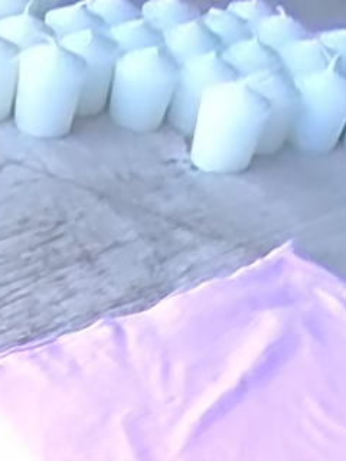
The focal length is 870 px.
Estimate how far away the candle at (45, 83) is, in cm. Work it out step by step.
Endpoints: (51, 40), (51, 138)
True span ~ 5.6 cm
Span in the image = 138 - 40 = 98 px
Depth = focal length * true span / span in the image = 870 * 5.6 / 98 = 49.7 cm
